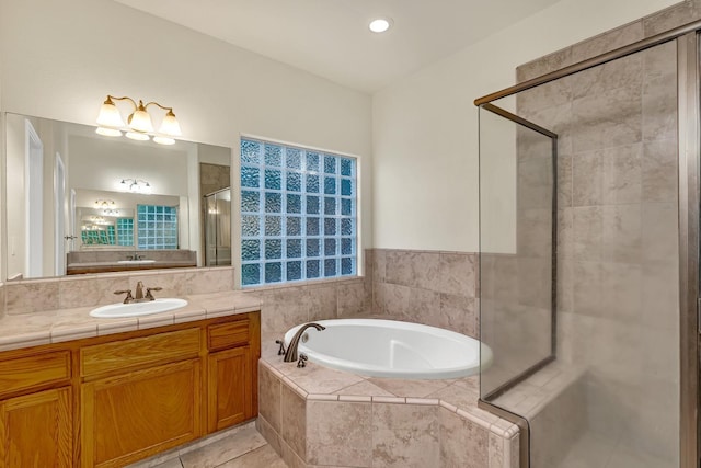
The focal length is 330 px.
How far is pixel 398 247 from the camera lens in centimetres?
312

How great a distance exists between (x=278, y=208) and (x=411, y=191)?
3.97 ft

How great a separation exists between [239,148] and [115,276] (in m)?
1.22

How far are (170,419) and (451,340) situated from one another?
1.89 meters

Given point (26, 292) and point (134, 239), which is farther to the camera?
point (134, 239)

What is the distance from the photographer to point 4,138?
175cm

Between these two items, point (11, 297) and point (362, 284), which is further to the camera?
point (362, 284)

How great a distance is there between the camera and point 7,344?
1378mm

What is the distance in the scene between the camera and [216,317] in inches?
77.2

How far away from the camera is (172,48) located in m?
2.26

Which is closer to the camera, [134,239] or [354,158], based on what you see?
[134,239]

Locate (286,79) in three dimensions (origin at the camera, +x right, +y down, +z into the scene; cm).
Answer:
(-55, -133, 281)

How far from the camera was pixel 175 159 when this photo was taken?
7.54 ft

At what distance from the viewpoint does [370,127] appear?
3.42 m

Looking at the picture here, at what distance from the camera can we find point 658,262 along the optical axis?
127 centimetres

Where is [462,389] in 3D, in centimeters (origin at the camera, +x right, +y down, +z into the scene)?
(58, 81, 170)

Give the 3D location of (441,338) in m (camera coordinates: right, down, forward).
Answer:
(0.70, 0.80, 2.51)

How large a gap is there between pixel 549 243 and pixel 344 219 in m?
1.96

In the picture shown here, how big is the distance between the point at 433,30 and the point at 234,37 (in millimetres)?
1451

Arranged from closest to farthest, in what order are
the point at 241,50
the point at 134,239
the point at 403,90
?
the point at 134,239 → the point at 241,50 → the point at 403,90

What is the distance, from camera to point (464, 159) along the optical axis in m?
2.58

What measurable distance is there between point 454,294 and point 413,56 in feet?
6.44

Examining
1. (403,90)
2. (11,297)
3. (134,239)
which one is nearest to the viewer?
(11,297)
